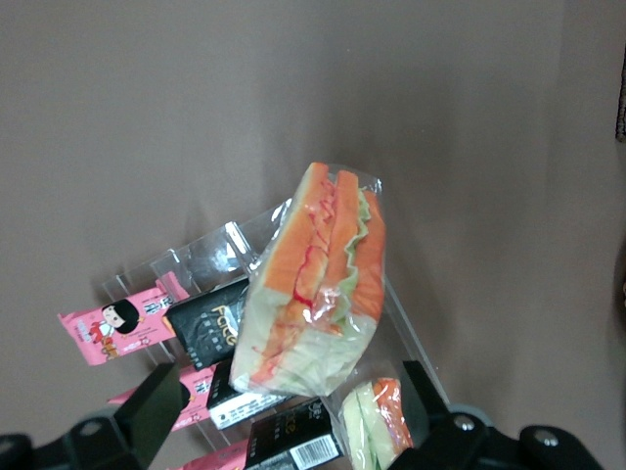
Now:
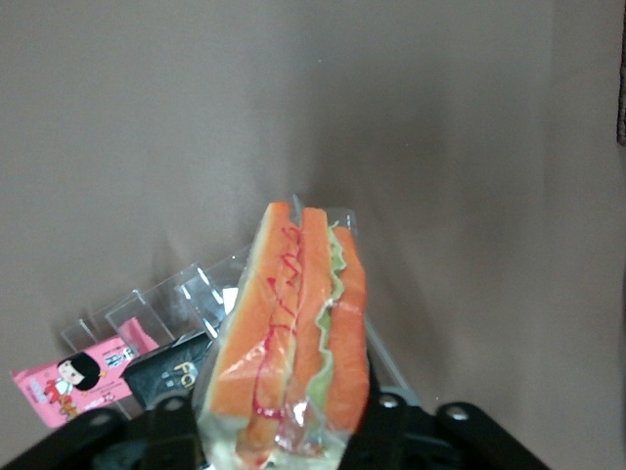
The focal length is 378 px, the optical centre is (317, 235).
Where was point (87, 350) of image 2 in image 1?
[128, 297]
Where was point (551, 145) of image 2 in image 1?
[554, 139]
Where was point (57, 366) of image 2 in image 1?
[101, 310]
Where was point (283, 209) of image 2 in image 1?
[322, 168]
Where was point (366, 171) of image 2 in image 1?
[384, 154]
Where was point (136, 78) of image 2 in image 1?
[182, 57]
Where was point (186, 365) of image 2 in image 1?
[222, 308]
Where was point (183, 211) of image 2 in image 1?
[216, 180]
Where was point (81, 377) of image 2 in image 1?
[122, 321]
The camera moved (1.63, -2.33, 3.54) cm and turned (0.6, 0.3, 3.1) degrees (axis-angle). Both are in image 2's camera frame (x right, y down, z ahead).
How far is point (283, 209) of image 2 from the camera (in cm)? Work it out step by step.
Match in image 1: (322, 168)
Lens distortion: small
Without the rotation = (322, 168) rotated by (-0.6, -0.3, -3.1) degrees = (316, 172)
Parallax in y = 172 - 209 = -37 px
Pixels from centre = 172 - 235 = -63 px
Depth = (focal length * move down - pixels from centre * move ahead) / parallax = (378 * (-2.33) - (-63) * 3.54) / (-37) = (-880.74 - (-223.02)) / (-37) = -657.72 / (-37) = 17.8 cm
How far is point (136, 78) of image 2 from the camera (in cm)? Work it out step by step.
Match in image 1: (182, 57)
Lens distortion: small
Without the rotation = (182, 57) rotated by (-0.6, -0.3, -3.1) degrees = (171, 69)
Parallax in x = 171 - 136 = 35 px
Pixels from centre = 171 - 317 = -146 px
Depth = (focal length * move right - pixels from centre * move ahead) / parallax = (378 * 1.63 - (-146) * 3.54) / 35 = (616.14 - (-516.84)) / 35 = 1132.98 / 35 = 32.4 cm
